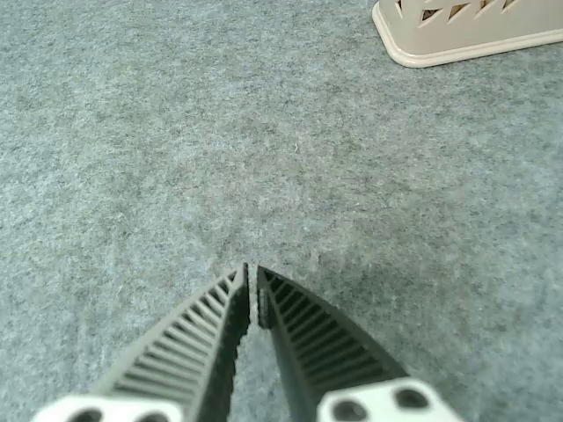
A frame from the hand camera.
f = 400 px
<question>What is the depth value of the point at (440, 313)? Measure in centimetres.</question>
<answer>17.2</answer>
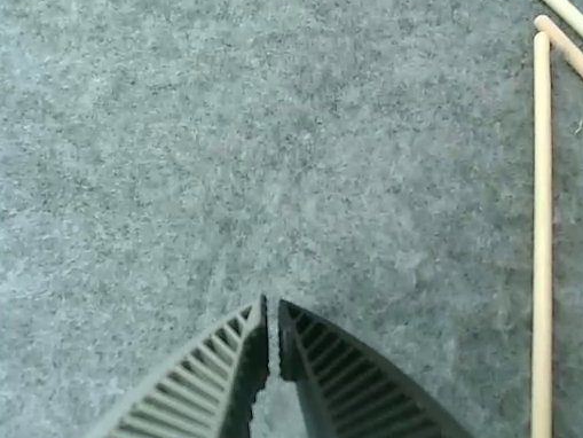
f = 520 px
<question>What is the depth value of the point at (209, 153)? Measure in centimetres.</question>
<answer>18.9</answer>
